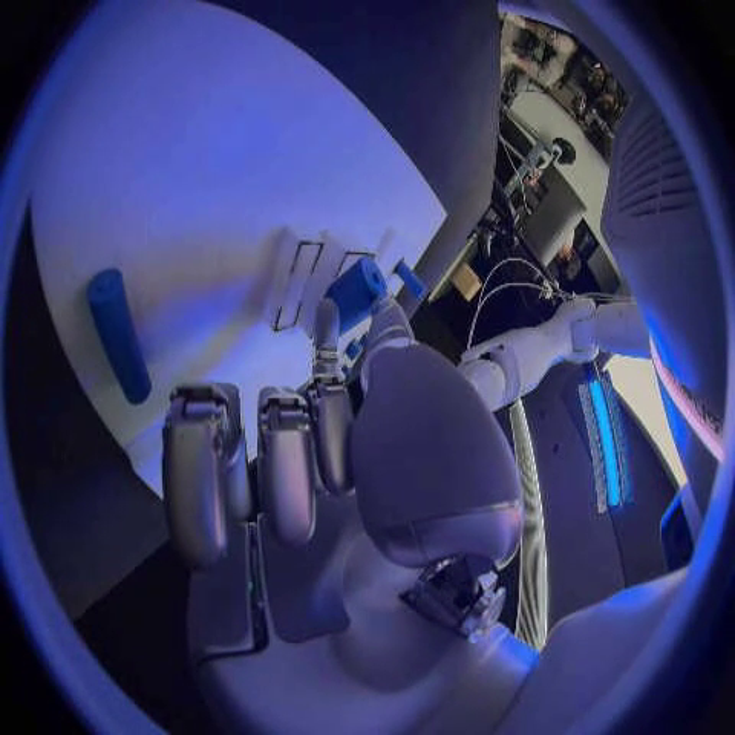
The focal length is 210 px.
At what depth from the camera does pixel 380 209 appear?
14.7cm

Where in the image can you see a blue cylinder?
[118,334]

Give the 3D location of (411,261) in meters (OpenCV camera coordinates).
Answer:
(0.073, -0.126, 0.285)

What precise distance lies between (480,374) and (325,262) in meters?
0.291

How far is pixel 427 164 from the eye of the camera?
0.148 m

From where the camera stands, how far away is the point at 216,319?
0.319ft

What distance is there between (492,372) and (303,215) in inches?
13.21

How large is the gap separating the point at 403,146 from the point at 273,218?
0.334ft

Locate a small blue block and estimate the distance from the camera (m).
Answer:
(360, 285), 0.124 m

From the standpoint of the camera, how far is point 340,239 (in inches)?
5.48

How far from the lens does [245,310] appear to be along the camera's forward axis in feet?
0.366

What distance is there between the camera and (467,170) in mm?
216

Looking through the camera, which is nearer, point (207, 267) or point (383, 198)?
point (207, 267)

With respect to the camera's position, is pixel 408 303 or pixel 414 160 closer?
pixel 414 160

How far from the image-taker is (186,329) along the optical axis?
8.3cm

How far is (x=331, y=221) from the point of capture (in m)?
0.119

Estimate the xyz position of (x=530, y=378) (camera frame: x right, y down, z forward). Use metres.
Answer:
(0.330, 0.019, 0.323)

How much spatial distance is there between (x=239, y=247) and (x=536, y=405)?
366.8 cm
